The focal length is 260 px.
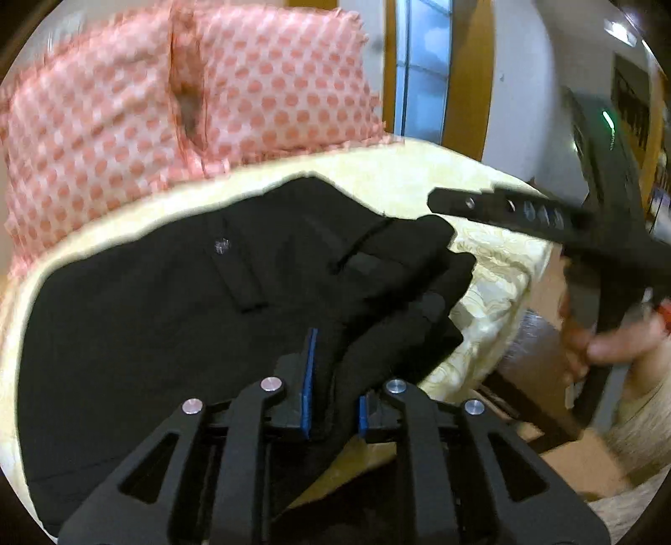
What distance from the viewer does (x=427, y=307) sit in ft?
0.398

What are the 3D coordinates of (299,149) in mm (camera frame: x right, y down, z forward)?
(-67, -247, 468)

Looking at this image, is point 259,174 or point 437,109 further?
point 437,109

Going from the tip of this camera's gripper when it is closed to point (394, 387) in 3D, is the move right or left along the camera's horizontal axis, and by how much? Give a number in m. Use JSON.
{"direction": "right", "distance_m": 0.020}

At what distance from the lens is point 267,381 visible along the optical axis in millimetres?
78

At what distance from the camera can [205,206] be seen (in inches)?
11.90

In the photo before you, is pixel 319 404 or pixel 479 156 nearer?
pixel 319 404

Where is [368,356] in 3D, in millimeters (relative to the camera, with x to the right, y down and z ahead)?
(15, 35, 105)

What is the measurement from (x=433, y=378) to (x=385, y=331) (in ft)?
0.163

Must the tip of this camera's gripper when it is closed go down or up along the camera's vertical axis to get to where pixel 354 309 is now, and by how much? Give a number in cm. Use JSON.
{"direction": "up", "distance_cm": 1.9}

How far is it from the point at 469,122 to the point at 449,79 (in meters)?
0.320

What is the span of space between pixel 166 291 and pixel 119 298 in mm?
42

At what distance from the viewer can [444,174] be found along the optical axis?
40.6 cm

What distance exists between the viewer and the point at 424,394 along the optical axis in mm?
73

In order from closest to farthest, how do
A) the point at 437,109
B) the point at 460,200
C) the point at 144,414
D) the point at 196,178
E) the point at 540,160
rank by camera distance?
the point at 144,414 → the point at 460,200 → the point at 196,178 → the point at 437,109 → the point at 540,160

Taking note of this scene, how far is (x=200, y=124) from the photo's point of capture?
40.7cm

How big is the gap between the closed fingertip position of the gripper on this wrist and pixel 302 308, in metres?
0.025

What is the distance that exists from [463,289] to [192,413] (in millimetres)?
141

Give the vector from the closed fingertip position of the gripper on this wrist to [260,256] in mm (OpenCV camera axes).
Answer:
(-49, -47, 38)

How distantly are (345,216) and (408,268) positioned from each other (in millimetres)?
88

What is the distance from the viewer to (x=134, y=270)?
6.13 inches

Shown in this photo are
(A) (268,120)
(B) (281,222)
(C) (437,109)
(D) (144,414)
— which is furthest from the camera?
(C) (437,109)

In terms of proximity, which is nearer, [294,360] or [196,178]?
[294,360]

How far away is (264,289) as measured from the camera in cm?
14.9

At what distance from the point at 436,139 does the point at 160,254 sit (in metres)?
1.781

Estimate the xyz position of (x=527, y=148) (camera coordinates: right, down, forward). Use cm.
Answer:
(220.6, -144.5, 207.2)

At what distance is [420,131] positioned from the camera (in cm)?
135.4
